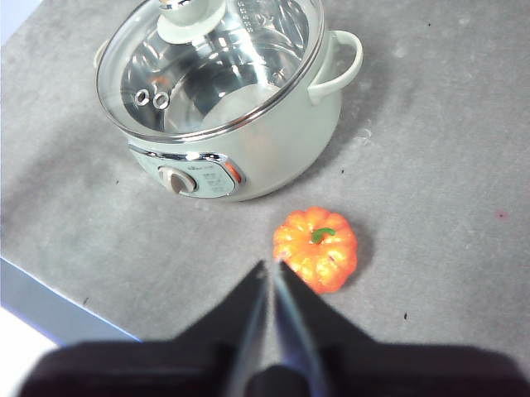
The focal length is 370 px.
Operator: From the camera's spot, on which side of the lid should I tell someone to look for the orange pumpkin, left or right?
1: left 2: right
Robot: 2
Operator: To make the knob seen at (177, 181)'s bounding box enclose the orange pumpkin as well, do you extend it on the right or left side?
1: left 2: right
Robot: 2
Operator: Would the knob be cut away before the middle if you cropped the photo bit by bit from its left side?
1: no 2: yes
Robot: 2
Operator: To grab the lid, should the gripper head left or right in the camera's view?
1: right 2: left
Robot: 2
